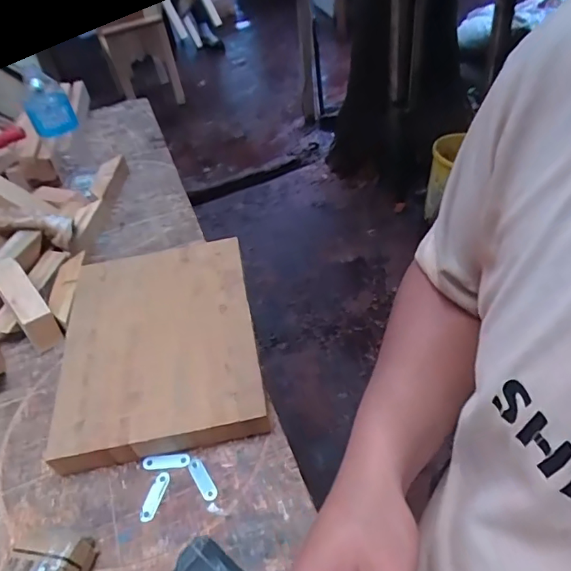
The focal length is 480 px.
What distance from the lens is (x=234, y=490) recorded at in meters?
0.54

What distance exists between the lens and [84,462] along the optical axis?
1.824 ft

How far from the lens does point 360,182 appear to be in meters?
2.32

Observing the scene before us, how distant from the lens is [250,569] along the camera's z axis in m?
0.48

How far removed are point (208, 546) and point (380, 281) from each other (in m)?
1.63

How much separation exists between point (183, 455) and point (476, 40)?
95.84 inches

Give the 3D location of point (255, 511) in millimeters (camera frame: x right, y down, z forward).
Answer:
(-33, 243, 518)

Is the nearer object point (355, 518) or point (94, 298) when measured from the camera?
point (355, 518)

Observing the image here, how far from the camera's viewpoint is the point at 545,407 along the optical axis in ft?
0.67

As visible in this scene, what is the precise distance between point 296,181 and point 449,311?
2256 mm

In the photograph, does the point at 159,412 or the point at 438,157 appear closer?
the point at 159,412

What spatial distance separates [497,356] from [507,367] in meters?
0.01

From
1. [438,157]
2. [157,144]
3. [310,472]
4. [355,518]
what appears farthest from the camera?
[438,157]

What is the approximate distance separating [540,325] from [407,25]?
1.50 meters

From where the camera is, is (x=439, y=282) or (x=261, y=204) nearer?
(x=439, y=282)

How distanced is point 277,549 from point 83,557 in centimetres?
19.4

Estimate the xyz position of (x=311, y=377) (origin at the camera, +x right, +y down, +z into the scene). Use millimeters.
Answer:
(87, 302, 1583)

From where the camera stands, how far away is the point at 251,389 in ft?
1.91

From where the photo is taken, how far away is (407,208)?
6.963 ft

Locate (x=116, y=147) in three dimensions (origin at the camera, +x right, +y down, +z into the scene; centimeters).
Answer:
(-41.9, -34.3, 119.5)

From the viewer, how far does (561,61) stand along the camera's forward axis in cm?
21.7

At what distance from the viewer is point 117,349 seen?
0.64 meters

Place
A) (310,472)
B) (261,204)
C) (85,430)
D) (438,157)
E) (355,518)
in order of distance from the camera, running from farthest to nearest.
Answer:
(261,204) → (438,157) → (310,472) → (85,430) → (355,518)
